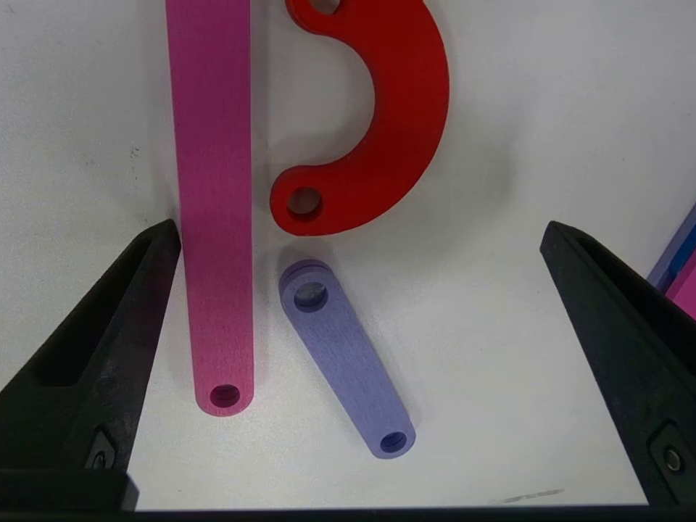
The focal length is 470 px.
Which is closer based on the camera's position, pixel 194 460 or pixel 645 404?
pixel 645 404

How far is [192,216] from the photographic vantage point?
0.12m

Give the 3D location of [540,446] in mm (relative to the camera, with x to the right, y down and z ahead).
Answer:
(82, 79, 204)

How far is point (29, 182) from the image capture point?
0.11 m

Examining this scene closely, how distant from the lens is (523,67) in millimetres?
132

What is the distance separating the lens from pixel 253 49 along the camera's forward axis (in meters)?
0.11

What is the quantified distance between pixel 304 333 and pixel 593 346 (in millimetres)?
78

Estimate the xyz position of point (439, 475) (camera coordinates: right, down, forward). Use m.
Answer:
(0.038, 0.089, 0.196)

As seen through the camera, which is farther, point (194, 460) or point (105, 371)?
point (194, 460)

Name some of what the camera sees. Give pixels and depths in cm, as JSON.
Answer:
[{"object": "short purple bar", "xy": [348, 363], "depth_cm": 15.3}, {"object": "pink bar", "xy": [211, 217], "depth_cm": 11.8}, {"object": "red C-piece", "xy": [391, 130], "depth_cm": 12.4}]

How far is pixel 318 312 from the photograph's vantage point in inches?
5.58

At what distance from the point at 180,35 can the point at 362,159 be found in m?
0.05

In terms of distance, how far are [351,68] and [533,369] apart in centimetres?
13.1

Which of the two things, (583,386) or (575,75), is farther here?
(583,386)

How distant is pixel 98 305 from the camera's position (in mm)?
88

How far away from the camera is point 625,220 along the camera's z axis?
0.16 metres

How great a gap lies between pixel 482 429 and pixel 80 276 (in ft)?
0.51

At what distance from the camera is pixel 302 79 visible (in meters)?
0.12
